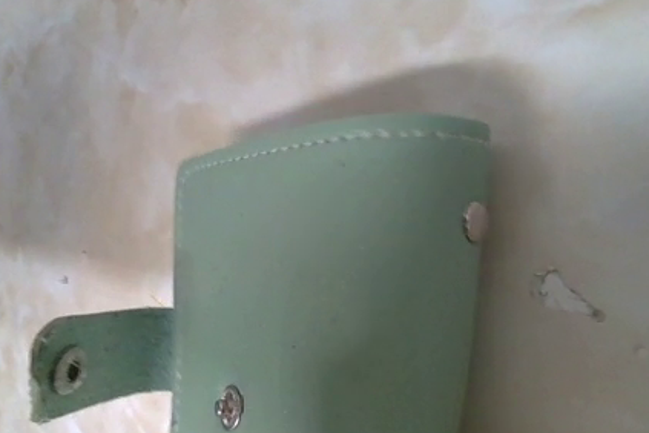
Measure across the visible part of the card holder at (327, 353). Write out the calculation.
Physical size ≈ 7.9 cm
Edge pixels: (31, 371), (468, 371)
Size in pixels = 468 − 31 = 437 px
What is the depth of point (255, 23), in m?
0.15
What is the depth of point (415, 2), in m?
0.12
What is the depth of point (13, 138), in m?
0.26
